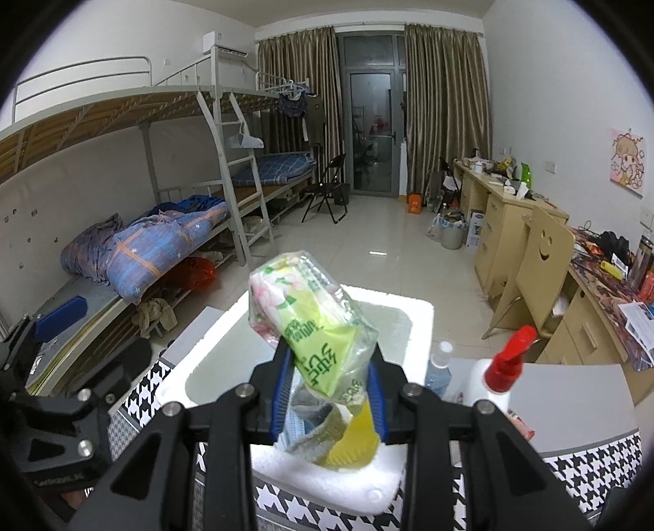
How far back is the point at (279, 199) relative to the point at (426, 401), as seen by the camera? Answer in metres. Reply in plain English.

2.88 m.

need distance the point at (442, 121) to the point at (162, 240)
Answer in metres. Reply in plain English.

The distance is about 3.40 m.

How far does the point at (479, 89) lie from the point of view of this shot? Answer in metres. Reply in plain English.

Approximately 2.11 m.

